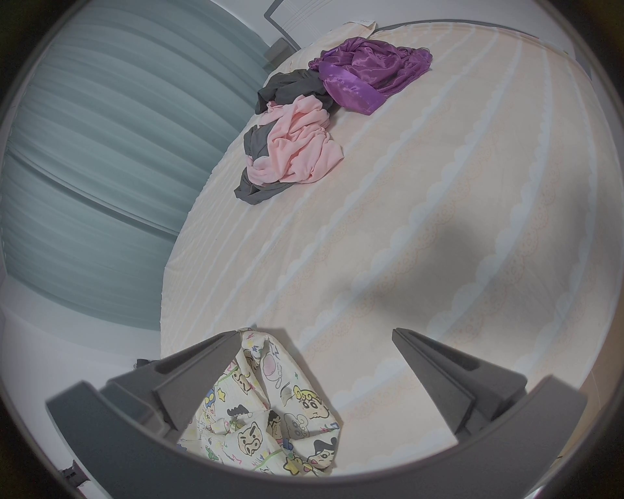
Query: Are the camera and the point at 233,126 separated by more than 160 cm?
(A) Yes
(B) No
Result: (B)
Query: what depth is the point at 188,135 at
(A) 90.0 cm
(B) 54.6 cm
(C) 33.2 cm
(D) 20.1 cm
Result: (A)
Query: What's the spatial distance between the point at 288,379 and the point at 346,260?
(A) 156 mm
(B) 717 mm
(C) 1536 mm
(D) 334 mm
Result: (A)
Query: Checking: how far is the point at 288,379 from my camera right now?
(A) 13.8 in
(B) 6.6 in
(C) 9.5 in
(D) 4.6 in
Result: (B)
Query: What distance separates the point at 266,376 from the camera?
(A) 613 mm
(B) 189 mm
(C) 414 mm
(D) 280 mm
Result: (B)
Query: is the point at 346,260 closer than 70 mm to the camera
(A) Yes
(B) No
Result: (B)
